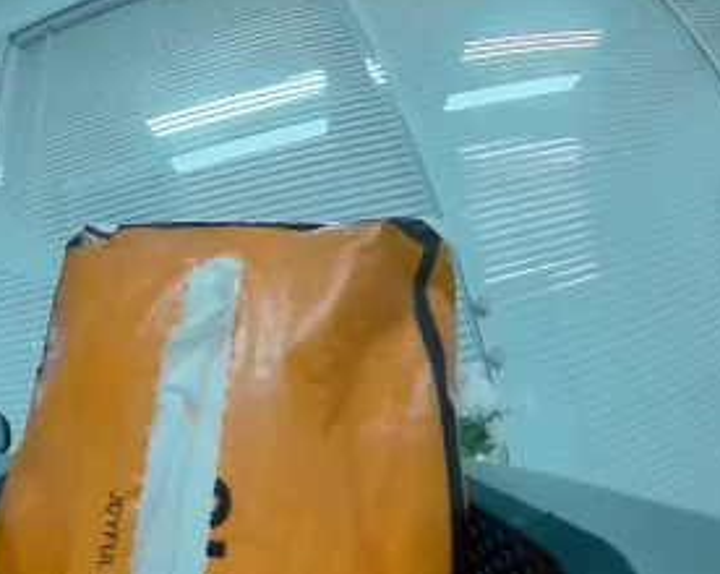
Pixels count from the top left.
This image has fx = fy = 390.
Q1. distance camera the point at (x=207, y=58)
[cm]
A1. 85.4 centimetres

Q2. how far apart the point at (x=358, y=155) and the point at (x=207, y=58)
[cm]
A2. 48.1 centimetres

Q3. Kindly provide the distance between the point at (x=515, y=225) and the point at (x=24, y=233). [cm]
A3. 108.3 centimetres

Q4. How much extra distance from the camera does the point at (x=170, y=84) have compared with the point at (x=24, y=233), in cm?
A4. 13.5 centimetres

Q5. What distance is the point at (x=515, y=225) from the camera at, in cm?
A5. 79.3 centimetres

